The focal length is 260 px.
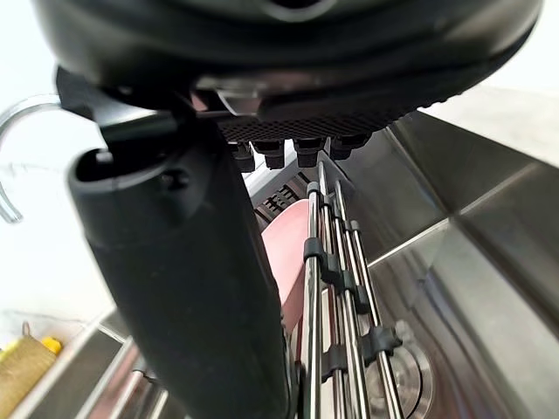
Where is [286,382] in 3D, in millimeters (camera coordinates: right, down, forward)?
(1, 50, 78)

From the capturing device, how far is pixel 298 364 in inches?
3.43

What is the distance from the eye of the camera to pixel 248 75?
0.047 meters

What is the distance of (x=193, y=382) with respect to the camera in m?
0.064

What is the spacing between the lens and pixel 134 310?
0.055 meters

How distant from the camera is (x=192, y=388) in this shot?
65mm

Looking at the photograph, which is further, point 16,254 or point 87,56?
point 16,254

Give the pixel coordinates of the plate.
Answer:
(288, 253)

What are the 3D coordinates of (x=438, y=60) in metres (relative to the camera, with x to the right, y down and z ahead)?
(0.027, -0.027, 0.047)

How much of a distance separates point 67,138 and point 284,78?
1.939 ft

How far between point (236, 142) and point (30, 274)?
32.45 inches

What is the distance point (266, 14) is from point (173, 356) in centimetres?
6.9

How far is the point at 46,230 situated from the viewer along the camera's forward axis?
564 mm

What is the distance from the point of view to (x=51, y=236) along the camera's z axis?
22.42 inches

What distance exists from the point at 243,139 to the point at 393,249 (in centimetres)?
37.6

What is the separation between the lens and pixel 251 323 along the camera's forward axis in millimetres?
64

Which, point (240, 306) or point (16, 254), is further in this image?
point (16, 254)

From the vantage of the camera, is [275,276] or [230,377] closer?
[230,377]
